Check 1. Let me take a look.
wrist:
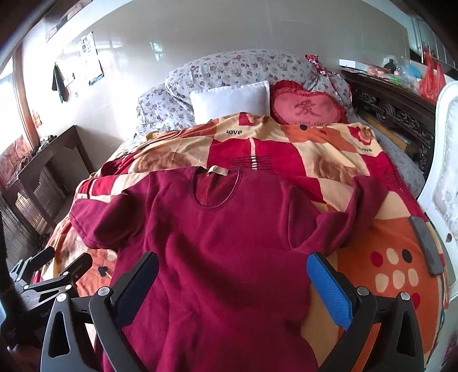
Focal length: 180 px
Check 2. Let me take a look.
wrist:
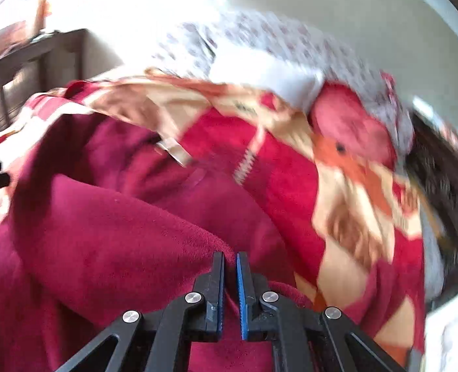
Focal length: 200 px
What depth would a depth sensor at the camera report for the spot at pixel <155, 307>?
10.8 cm.
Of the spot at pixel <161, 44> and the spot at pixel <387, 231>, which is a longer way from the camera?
The spot at pixel <161, 44>.
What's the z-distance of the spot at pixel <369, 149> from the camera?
57.7 cm.
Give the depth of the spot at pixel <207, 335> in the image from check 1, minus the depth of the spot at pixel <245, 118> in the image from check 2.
-21.3 cm.
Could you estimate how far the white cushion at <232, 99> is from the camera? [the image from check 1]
73.7 cm.
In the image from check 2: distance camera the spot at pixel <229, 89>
45.2 cm.
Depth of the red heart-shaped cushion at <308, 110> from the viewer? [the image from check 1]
70.9 cm.
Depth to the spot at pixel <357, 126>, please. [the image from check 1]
56.5 cm.
